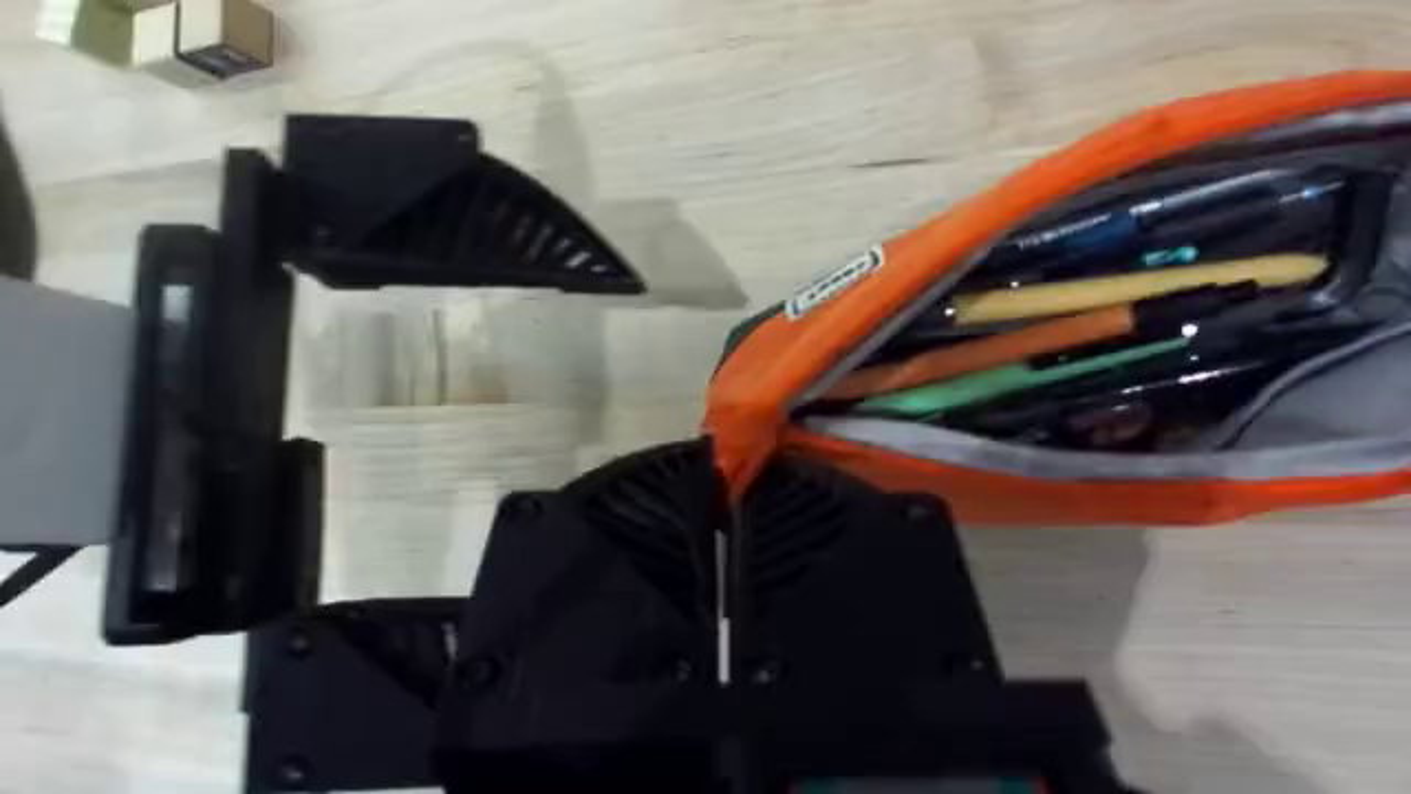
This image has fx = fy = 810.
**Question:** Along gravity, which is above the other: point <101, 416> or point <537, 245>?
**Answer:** point <101, 416>

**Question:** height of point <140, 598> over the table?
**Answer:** 7.3 inches

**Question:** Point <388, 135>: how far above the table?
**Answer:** 5.5 inches

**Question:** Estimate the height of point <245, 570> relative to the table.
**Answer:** 6.5 inches

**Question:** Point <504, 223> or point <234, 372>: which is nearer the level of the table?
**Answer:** point <504, 223>

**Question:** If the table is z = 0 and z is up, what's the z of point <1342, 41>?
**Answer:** 0.0 inches

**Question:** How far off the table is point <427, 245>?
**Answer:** 5.2 inches

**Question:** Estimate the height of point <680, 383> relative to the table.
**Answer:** 0.0 inches

